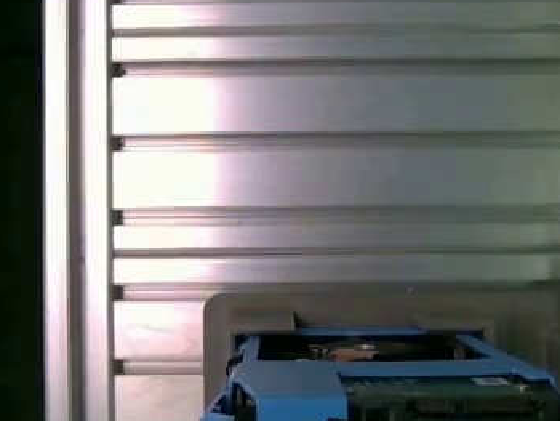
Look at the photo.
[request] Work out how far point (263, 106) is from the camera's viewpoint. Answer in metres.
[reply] 0.339
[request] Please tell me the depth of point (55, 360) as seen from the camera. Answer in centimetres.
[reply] 33.6
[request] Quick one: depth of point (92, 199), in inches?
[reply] 13.3
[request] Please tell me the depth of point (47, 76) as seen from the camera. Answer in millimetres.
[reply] 339
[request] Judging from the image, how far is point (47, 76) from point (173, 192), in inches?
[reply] 3.7
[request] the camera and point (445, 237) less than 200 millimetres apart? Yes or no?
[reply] no
